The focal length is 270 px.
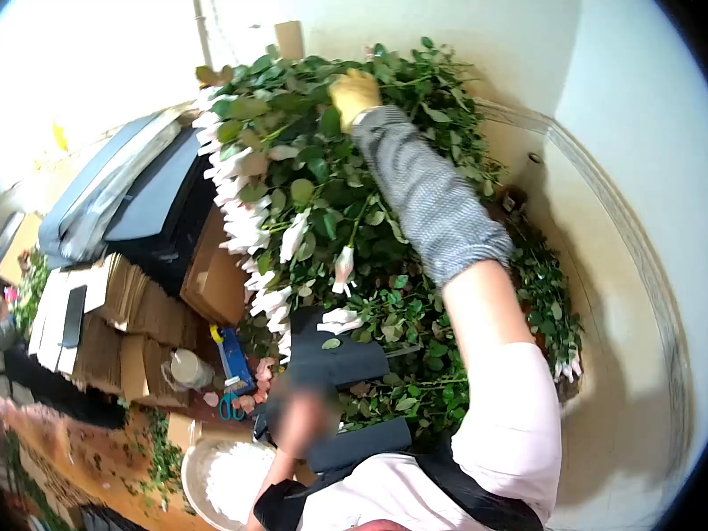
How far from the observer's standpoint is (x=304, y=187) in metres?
0.447

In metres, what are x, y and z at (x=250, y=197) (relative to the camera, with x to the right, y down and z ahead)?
(-0.195, -0.130, 0.482)

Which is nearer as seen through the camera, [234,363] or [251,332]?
[234,363]

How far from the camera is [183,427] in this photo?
1.064m

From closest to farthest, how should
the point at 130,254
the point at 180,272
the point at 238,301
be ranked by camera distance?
the point at 130,254
the point at 180,272
the point at 238,301

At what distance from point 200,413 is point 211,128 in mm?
762

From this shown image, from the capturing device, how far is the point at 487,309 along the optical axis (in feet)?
0.777

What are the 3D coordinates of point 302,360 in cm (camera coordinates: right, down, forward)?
(-12.1, 23.0, 62.1)

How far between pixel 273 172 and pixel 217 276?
1.158 ft

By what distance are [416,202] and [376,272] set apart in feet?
1.390

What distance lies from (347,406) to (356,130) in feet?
1.883

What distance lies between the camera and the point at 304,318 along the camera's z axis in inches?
26.58

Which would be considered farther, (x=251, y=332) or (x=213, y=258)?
(x=251, y=332)

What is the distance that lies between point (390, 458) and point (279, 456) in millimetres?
329

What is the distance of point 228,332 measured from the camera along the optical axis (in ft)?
2.417

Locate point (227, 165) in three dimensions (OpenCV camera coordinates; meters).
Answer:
(-0.224, -0.181, 0.425)

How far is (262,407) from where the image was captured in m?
0.624

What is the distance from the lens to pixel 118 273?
460 millimetres

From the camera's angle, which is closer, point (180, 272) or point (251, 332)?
point (180, 272)

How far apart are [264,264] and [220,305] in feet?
0.735

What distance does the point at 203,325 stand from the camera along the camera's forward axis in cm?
81.5

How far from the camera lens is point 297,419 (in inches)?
21.84

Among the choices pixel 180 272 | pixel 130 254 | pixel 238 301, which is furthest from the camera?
pixel 238 301
